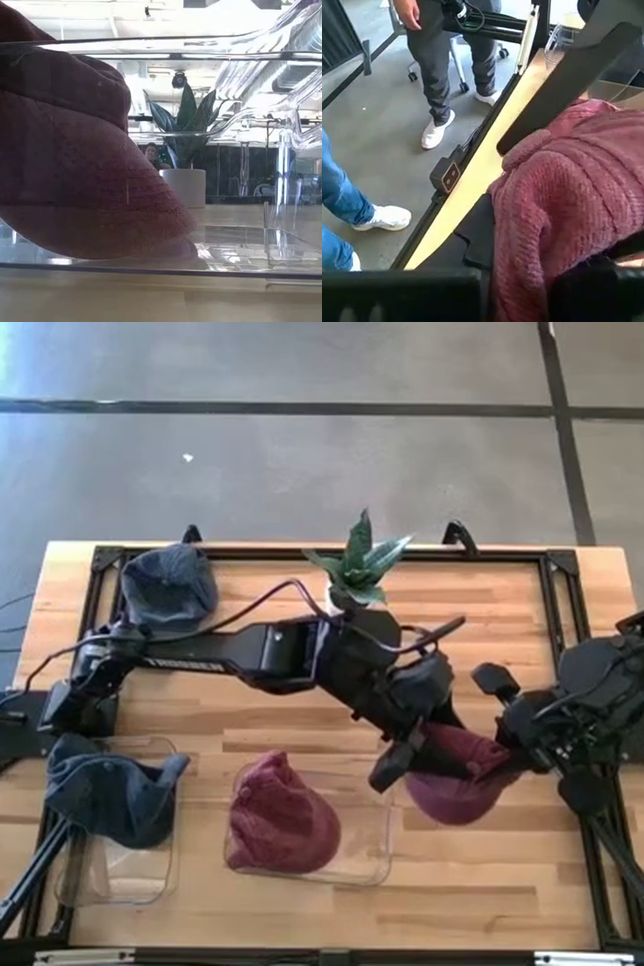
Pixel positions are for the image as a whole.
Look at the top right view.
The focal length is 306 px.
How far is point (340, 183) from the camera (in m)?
1.055
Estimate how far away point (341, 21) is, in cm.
210.9
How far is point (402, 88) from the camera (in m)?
2.075
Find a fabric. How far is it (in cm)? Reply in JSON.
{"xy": [589, 190], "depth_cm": 7.2}
